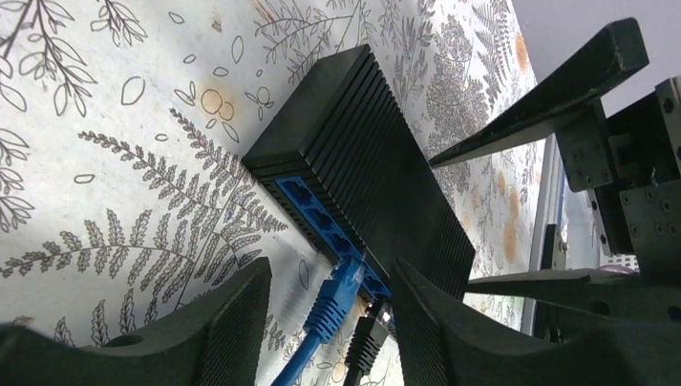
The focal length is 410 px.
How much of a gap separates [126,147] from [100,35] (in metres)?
0.031

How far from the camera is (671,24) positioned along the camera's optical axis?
0.483 m

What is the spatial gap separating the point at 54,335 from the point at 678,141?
224 millimetres

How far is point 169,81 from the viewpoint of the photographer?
0.129 metres

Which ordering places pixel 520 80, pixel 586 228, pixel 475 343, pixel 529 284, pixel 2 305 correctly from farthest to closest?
pixel 586 228 > pixel 520 80 > pixel 529 284 > pixel 2 305 > pixel 475 343

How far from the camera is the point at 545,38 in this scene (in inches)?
21.27

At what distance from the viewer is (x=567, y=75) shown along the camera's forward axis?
18.9cm

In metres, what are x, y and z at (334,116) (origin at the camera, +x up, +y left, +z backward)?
(0.028, 0.002, -0.153)

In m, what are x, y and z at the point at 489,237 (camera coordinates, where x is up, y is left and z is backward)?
(-0.037, -0.124, -0.342)

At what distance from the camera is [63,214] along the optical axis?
103 mm

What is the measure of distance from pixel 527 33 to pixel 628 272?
426mm

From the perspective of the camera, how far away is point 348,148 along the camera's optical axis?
0.515ft

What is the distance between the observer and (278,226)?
160 mm

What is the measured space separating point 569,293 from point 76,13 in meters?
0.225

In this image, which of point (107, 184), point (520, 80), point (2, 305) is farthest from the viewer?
point (520, 80)

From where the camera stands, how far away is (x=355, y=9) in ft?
0.702

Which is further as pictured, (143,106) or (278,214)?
(278,214)

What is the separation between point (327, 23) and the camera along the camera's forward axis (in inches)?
7.64

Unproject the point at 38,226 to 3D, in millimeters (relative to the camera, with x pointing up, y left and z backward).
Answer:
(-8, 74, -98)

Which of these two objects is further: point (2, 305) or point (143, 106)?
point (143, 106)

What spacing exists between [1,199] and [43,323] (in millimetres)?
31

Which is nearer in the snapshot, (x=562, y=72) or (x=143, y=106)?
(x=143, y=106)

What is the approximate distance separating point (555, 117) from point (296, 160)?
0.465ft
